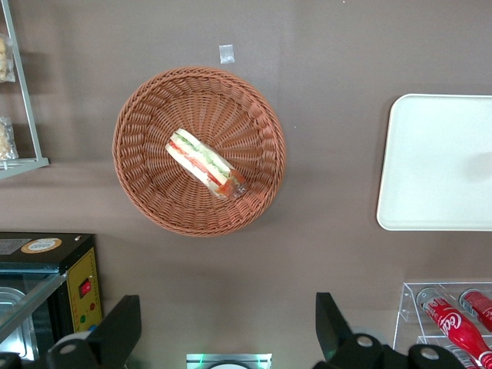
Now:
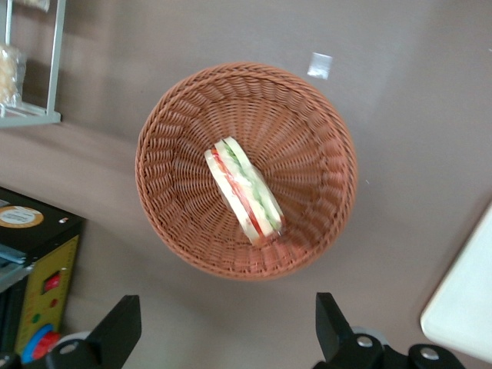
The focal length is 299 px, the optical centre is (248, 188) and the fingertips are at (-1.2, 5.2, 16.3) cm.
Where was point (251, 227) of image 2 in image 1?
[212, 182]
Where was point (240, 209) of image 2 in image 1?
[201, 174]
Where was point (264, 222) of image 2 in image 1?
[219, 176]
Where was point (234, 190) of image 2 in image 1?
[193, 163]
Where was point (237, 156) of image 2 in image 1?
[189, 139]
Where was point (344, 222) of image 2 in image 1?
[283, 160]
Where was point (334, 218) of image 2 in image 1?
[275, 161]
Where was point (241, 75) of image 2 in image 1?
[169, 80]
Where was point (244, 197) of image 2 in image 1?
[201, 165]
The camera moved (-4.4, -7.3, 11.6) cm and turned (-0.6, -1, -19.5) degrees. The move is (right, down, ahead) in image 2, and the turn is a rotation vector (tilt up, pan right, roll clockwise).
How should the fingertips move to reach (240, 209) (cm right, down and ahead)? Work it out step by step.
Same point in image 1: (201, 174)
Lens distortion: small
Without the rotation = (201, 174) rotated by (0.6, 1, 19.5) degrees = (214, 157)
Shift in y = 157 − 209 = -52 px
Pixels from centre = 157 − 188 = -31 px
Depth = (focal length × move down − pixels from centre × move ahead) / shift = (299 × (-7.3) − (-31) × 11.6) / (-52) = (-2182.7 − (-359.6)) / (-52) = -1823.1 / (-52) = 35.1 cm
Right of the camera = (x − centre x) × depth / focal length = (240 − 248) × 35.1 / 299 = -0.9 cm
Down from the camera = (y − centre y) × depth / focal length = (209 − 188) × 35.1 / 299 = 2.5 cm
Offset = (right, down, depth) − fingertips = (-0.9, 2.5, 35.1) − (-1.2, 5.2, 16.3) = (0.3, -2.7, 18.8) cm
Between the fingers? no
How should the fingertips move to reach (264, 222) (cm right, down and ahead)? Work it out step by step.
Same point in image 1: (219, 176)
Lens distortion: small
Without the rotation = (219, 176) rotated by (0.6, 1, 19.5) degrees = (230, 165)
Shift in y = 165 − 222 = -57 px
Pixels from centre = 165 − 188 = -23 px
Depth = (focal length × move down − pixels from centre × move ahead) / shift = (299 × (-7.3) − (-23) × 11.6) / (-57) = (-2182.7 − (-266.8)) / (-57) = -1915.9 / (-57) = 33.6 cm
Right of the camera = (x − centre x) × depth / focal length = (264 − 248) × 33.6 / 299 = 1.8 cm
Down from the camera = (y − centre y) × depth / focal length = (222 − 188) × 33.6 / 299 = 3.8 cm
Offset = (right, down, depth) − fingertips = (1.8, 3.8, 33.6) − (-1.2, 5.2, 16.3) = (3.0, -1.4, 17.3) cm
Between the fingers? no
